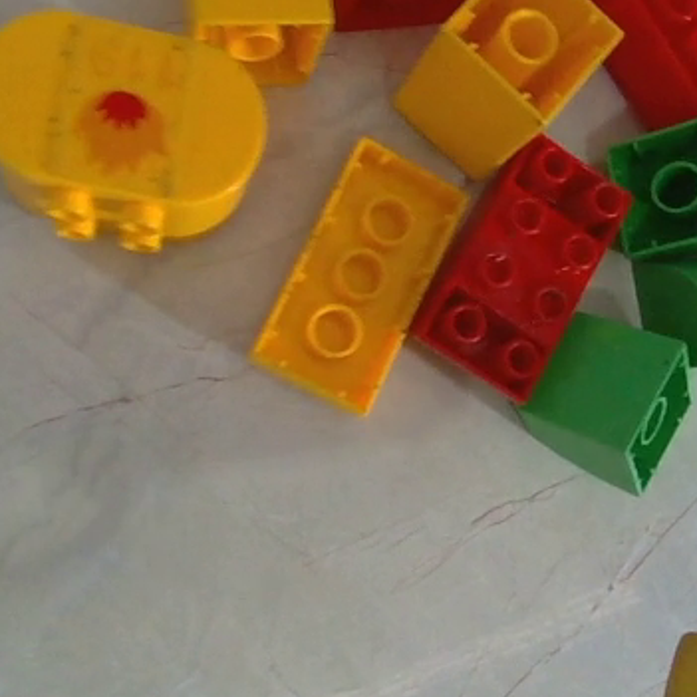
> Assuming x increases rightward, does the green cube at pixel (608,402) have a smaller x-coordinate than the image's centre pixel?
No.
> A robot computes the horizontal offset from the green cube at pixel (608,402) to the yellow brick at pixel (348,300) in image pixels, with x increasing rightward. Is that offset positive or negative?
Negative.
